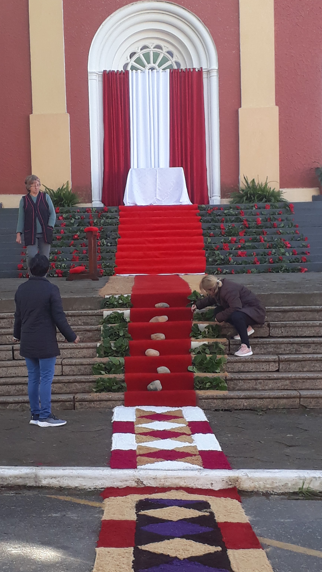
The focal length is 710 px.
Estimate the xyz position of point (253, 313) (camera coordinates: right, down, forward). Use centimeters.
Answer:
(93, 28, 710)

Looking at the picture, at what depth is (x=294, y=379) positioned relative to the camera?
6735 millimetres

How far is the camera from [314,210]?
14.0 metres

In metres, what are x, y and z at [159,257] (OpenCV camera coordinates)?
(-0.02, -0.48, 12.03)

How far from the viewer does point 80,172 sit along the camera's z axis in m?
16.0

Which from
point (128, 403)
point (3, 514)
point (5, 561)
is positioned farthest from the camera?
point (128, 403)

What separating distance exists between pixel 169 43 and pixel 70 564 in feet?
47.8

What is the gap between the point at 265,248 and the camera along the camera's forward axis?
41.4 ft

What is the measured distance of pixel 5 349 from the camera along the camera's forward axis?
23.5 feet

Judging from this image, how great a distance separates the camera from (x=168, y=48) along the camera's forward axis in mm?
16272

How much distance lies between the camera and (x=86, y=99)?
1584cm

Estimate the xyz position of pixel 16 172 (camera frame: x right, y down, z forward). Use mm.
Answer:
(-3233, -2536, 15858)

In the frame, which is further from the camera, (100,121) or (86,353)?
(100,121)

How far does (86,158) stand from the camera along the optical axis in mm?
15957

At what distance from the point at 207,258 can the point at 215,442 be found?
703 centimetres

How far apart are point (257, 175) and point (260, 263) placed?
432 centimetres

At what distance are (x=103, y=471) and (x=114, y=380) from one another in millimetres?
2156

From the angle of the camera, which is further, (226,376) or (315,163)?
(315,163)

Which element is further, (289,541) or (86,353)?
(86,353)

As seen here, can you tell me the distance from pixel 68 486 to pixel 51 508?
1.13 feet

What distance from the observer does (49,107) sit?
51.7 ft

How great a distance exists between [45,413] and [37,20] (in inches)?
476

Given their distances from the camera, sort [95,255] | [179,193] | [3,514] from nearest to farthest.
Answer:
[3,514] → [95,255] → [179,193]
